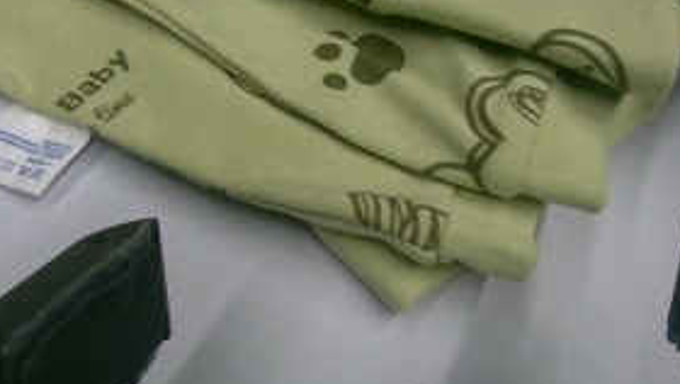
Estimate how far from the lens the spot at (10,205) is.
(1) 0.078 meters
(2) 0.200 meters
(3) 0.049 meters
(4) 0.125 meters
(4)
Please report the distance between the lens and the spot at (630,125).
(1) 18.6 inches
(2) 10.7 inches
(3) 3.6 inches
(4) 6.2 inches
(4)
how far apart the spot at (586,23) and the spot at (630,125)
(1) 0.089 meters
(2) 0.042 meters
(2)
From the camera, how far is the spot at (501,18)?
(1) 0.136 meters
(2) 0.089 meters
(1)
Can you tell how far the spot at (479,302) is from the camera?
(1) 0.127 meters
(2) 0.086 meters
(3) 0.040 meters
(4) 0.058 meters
(1)
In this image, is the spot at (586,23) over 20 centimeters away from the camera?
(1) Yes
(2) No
(2)
